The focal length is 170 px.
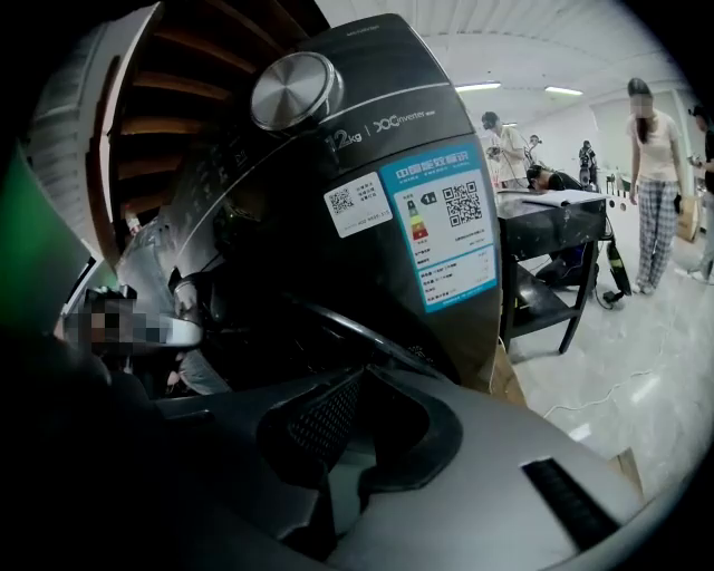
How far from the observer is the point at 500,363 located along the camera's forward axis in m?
0.54

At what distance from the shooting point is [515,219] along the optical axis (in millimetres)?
383

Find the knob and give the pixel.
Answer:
[296,93]
